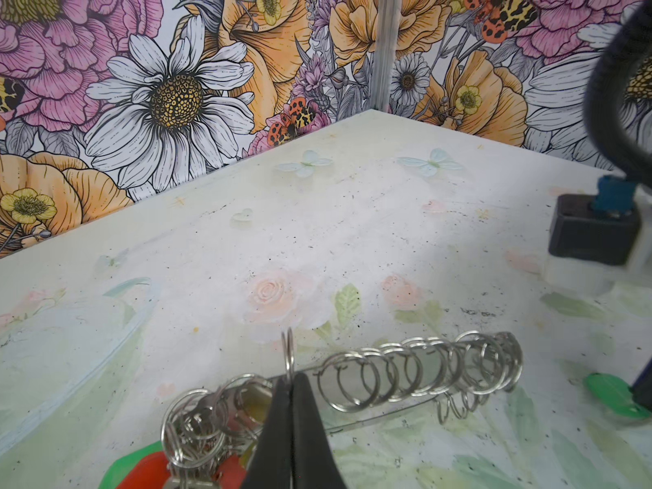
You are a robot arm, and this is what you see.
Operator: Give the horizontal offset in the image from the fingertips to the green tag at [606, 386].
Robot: Right: 0.246 m.
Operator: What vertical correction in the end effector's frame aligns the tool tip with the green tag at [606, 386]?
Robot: Down: 0.107 m.
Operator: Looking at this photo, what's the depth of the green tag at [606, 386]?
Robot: Approximately 0.215 m.
